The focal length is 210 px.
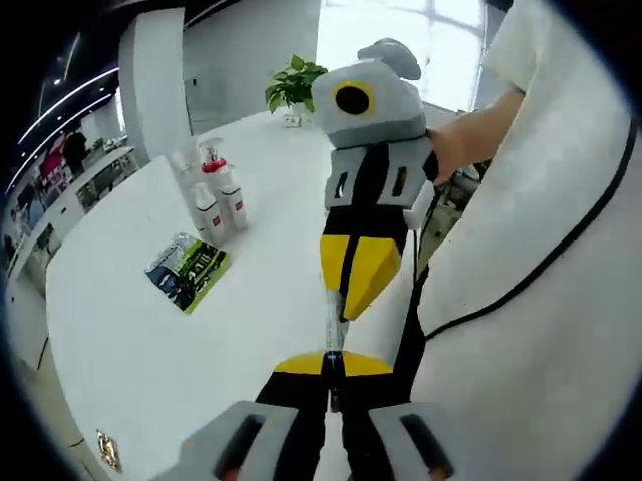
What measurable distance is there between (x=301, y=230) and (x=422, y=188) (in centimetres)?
27.8

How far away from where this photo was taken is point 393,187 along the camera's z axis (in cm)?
12.5

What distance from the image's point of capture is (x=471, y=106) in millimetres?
1399

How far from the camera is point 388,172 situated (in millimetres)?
132

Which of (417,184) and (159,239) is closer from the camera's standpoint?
(417,184)

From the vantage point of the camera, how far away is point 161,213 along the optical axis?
15.66 inches

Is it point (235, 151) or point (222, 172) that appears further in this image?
point (235, 151)

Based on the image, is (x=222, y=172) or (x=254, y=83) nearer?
(x=222, y=172)

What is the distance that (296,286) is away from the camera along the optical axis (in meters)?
0.296

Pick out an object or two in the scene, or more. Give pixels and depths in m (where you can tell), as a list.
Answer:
- thin tube [335,326]
- white table [251,321]: 0.253 m
- upright bottles [220,197]: 0.300 m

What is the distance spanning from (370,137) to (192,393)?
12.78 inches

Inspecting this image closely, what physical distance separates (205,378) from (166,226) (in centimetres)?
34.9

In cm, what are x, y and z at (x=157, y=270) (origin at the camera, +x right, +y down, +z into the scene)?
(-30.8, 2.8, 28.6)

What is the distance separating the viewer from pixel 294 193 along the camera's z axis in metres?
0.456

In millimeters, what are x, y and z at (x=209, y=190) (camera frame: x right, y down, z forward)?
(-187, -98, 278)

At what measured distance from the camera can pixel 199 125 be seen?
2.496 meters

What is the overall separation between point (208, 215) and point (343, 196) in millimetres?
244

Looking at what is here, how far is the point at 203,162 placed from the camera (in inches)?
10.49
